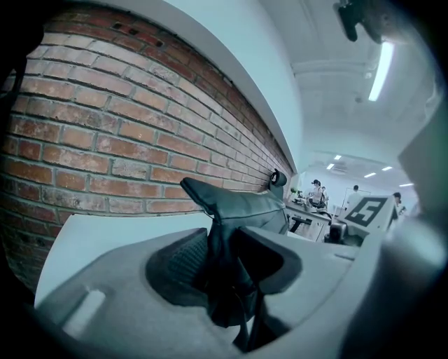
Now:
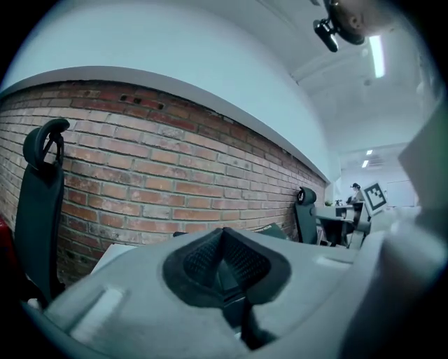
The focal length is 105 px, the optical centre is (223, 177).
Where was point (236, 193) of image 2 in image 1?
[222, 161]
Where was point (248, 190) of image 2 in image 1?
[233, 159]
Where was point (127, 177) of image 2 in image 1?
[97, 118]
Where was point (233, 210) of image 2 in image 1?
[217, 178]
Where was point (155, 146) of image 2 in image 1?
[141, 85]
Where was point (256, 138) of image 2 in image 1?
[249, 110]
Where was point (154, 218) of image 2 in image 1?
[126, 177]
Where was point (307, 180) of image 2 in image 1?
[280, 165]
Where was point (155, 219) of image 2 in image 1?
[127, 178]
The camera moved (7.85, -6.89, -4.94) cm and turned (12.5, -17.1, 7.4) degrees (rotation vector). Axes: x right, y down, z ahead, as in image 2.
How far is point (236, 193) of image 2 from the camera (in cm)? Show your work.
Same point in image 1: (222, 161)
Lens distortion: small
Corrected for the turn = (222, 161) rotated by (-12.5, 17.1, -7.4) degrees = (253, 182)
Shift in x = 253 − 236 = 17 px
Pixels from centre = 253 − 223 = 30 px
Depth = (focal length × move right − pixels from centre × move ahead) / shift = (105 × 7.85 − 30 × (-4.94)) / 17 = (824.25 − (-148.2)) / 17 = 972.45 / 17 = 57.2 cm
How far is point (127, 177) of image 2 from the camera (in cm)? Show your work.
Same point in image 1: (97, 118)
Lens distortion: too large to triangulate
Estimated depth ≈ 32.5 cm
